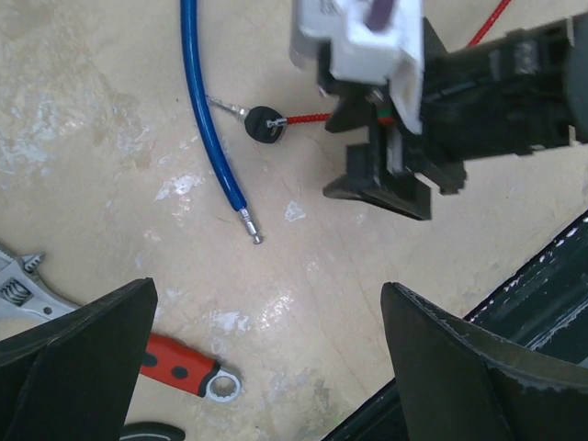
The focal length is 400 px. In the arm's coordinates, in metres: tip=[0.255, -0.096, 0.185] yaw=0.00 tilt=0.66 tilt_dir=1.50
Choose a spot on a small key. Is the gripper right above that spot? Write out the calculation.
Small key: at (264, 132)
Spot straight below the gripper: (264, 213)
Offset right in the picture: about 0.000 m
Offset up in the picture: about 0.064 m
Picture right, in the arm's axes = (cos(yaw), sin(yaw)) = (cos(0.00), sin(0.00)) = (1.000, 0.000)
Picture up, in the arm's axes = (-sin(yaw), cos(yaw)) = (0.000, 1.000)
Move = offset right * picture right + offset up * picture up = 0.000 * (1.000, 0.000) + 0.064 * (0.000, 1.000) = (0.000, 0.064) m
Target = tip + move = (0.255, -0.096) + (0.000, 0.064) = (0.255, -0.032) m
Length of the move = sqrt(0.000^2 + 0.064^2) = 0.064 m
Lined up (within 0.02 m)? 0.064 >= 0.02, so no
